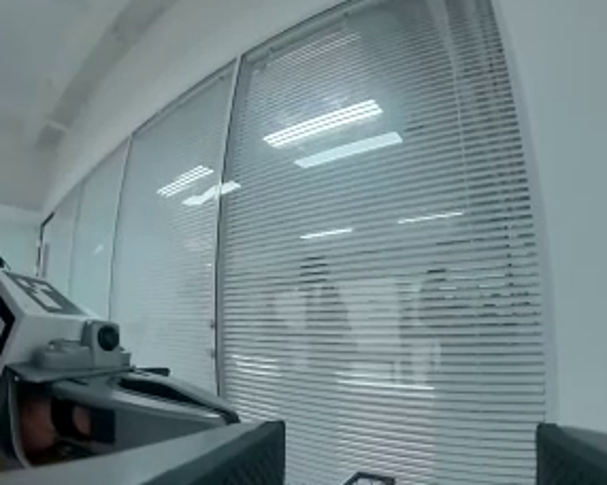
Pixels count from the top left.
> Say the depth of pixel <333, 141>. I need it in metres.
Roughly 1.099 m.
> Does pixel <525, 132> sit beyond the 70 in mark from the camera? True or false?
false
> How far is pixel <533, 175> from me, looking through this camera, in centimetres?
65.4 cm, roughly.
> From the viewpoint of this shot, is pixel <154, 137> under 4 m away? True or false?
true
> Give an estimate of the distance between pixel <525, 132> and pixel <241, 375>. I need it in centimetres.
That's roughly 123.6 cm.
